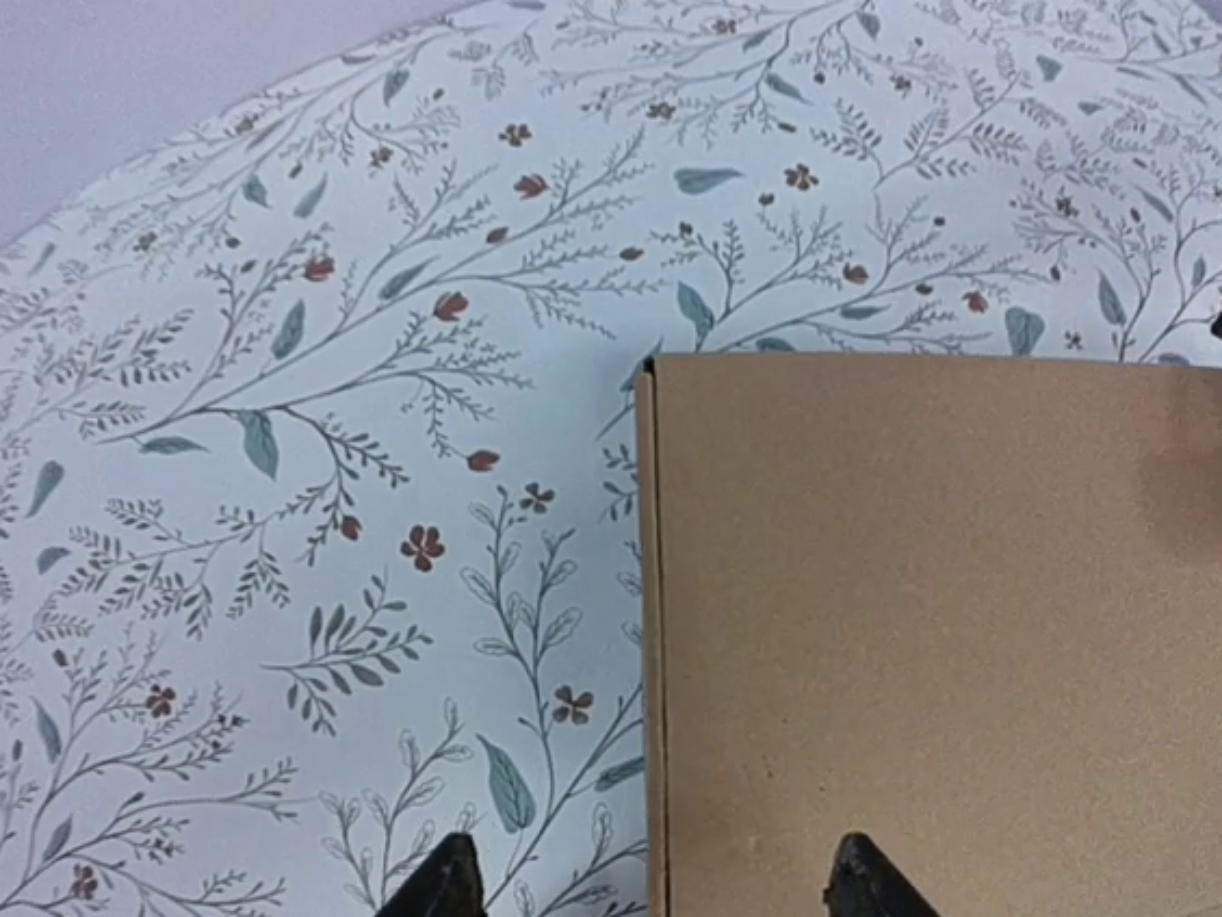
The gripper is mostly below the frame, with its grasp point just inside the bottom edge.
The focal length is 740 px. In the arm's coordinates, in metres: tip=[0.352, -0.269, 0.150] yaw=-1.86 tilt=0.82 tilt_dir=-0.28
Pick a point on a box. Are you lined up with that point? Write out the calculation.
Box: at (980, 618)
Spot straight below the gripper: (658, 830)
Error right in the picture ~ 0.089 m
Error up in the picture ~ 0.055 m
Picture right, in the arm's axes = (cos(yaw), sin(yaw)) = (cos(-1.86), sin(-1.86)) = (-0.285, -0.958)
Picture up, in the arm's axes = (-sin(yaw), cos(yaw)) = (0.958, -0.285)
Move = error right * picture right + error up * picture up = 0.089 * (-0.285, -0.958) + 0.055 * (0.958, -0.285) = (0.027, -0.101) m
Goal = tip + move = (0.352, -0.269) + (0.027, -0.101) = (0.379, -0.370) m
Length of the move = sqrt(0.027**2 + (-0.101)**2) = 0.105 m
Lined up (within 0.02 m)? 0.105 >= 0.02, so no
